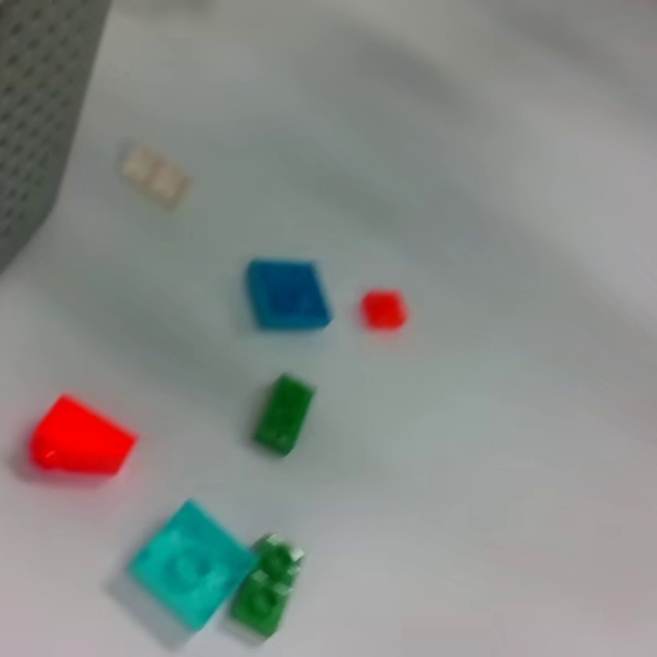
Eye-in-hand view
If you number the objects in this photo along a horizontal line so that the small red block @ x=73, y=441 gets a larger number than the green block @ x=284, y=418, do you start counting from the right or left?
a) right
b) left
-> a
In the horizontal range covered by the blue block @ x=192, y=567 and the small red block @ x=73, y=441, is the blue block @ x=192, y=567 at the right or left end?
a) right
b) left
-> a
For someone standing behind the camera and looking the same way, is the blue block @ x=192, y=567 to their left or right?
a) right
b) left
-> b
